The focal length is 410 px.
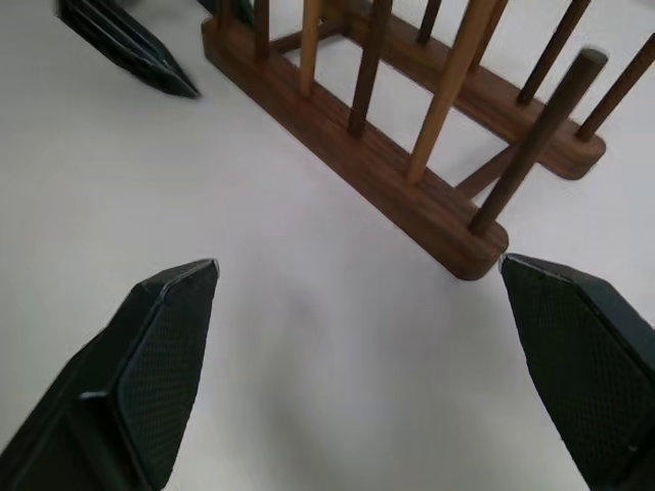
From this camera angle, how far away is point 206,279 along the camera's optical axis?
95 millimetres

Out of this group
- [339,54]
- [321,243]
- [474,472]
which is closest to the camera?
[474,472]

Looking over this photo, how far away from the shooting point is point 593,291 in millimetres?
71

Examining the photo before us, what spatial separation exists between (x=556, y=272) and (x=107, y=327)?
0.273ft

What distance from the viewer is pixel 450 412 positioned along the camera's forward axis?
0.461ft

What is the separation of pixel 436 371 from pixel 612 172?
170 mm

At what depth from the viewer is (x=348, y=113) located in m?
0.206

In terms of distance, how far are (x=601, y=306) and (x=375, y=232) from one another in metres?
0.124

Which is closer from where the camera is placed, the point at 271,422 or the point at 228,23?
the point at 271,422

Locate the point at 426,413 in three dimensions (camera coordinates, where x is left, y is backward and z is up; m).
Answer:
(-0.036, -0.141, -0.059)

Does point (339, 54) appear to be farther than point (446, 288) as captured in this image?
Yes

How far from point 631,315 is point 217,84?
23.5cm

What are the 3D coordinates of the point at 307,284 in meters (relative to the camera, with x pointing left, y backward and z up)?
(0.006, -0.168, -0.016)

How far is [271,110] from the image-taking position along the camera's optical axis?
0.225 m

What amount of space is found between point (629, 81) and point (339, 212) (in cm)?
14.9

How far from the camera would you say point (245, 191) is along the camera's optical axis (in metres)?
0.196

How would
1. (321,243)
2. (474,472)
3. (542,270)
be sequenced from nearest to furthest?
(542,270)
(474,472)
(321,243)

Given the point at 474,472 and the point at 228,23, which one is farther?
the point at 228,23

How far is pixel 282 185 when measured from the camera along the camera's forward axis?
0.658 feet

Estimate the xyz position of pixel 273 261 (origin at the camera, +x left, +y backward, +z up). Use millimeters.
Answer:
(21, -173, -7)

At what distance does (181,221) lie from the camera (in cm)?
18.0

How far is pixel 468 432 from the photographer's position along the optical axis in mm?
136

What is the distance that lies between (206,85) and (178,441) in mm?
215
